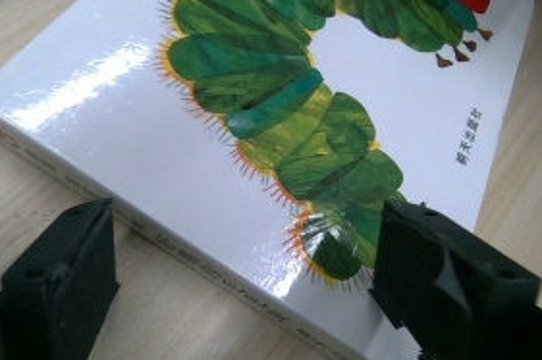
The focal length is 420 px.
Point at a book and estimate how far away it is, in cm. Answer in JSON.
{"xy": [247, 104], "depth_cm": 11.5}
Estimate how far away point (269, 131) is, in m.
0.114
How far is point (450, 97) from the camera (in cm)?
13.8
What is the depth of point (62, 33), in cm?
10.8
